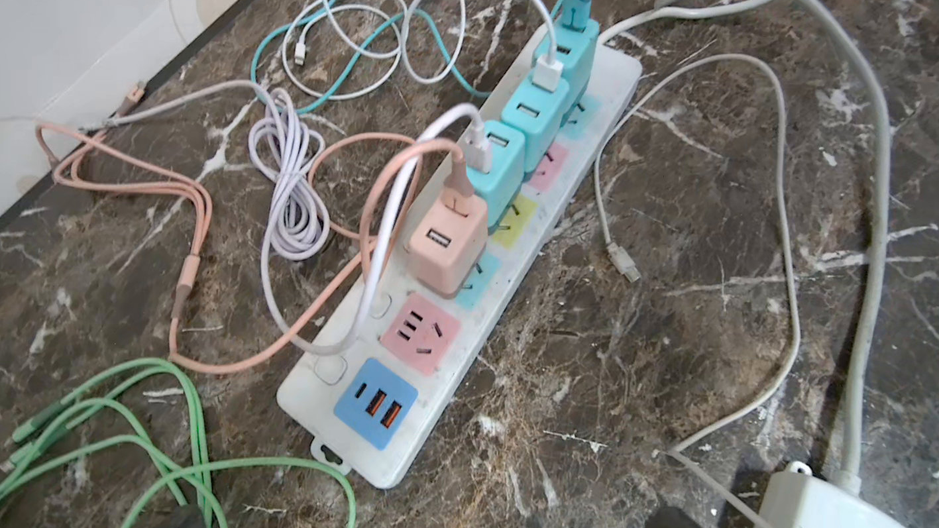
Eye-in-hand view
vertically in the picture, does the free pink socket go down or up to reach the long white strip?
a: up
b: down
b: down
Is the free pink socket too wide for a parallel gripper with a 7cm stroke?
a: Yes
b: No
b: No
